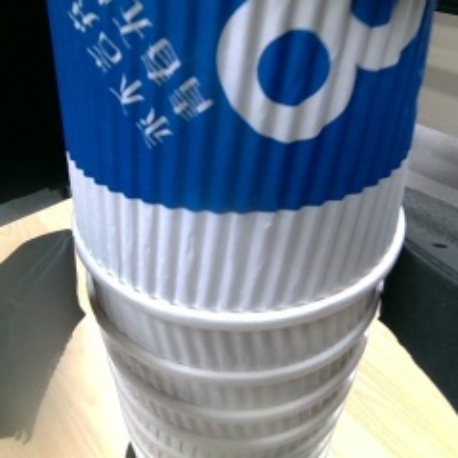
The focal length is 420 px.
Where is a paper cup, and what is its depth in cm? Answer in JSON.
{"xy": [239, 102], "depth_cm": 4.7}
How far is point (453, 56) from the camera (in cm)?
134.3
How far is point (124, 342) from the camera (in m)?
0.078
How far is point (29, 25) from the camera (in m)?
0.910
